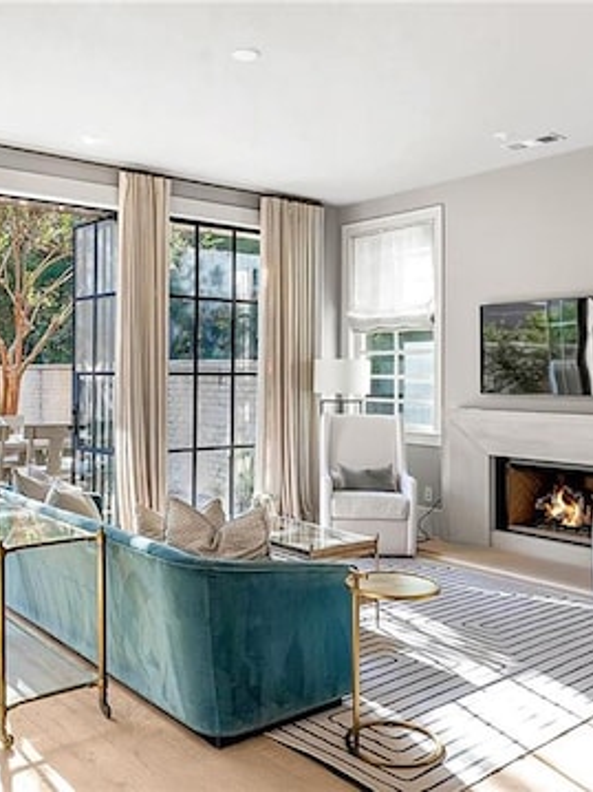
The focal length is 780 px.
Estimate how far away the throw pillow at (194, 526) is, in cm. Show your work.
Edge pixels: (164, 522), (225, 522)
True span ≈ 23.2 cm
Span in the image = 225 - 164 = 61 px
Distance = focal length · true span / span in the image = 780 · 23.2 / 61 = 296.7 cm
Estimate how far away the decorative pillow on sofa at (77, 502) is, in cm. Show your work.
Edge pixels: (46, 498), (102, 518)
True span ≈ 26.9 cm
Span in the image = √((102 - 46)² + (518 - 498)²) = 59 px
Distance = focal length · true span / span in the image = 780 · 26.9 / 59 = 355.6 cm
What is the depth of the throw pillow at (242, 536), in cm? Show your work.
Edge pixels: (216, 533), (270, 533)
True span ≈ 20.4 cm
Span in the image = 270 - 216 = 54 px
Distance = focal length · true span / span in the image = 780 · 20.4 / 54 = 294.7 cm
